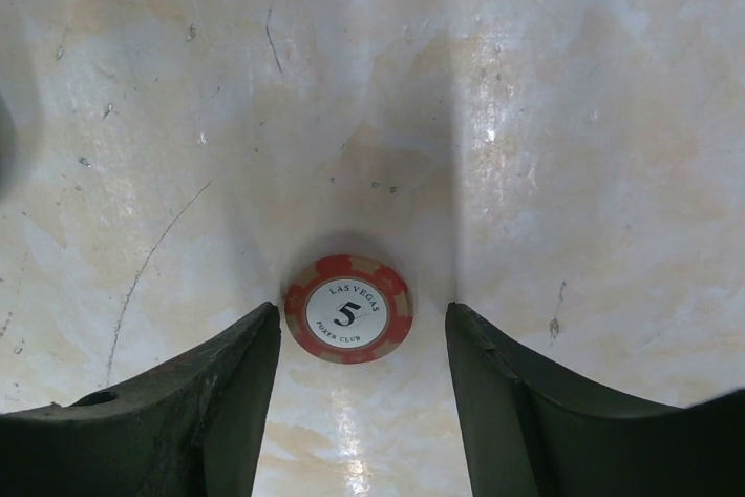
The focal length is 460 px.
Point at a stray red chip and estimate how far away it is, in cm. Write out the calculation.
Position in the image: (347, 303)
Edges: (348, 255), (348, 363)
Apparent size = 363 - 255 = 108 px
Real size ~ 3.7 cm
Distance = focal length * real size / apparent size = 460 * 3.7 / 108 = 15.8 cm
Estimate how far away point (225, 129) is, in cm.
13.0
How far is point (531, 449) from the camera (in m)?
0.072
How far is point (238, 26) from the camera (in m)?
0.119
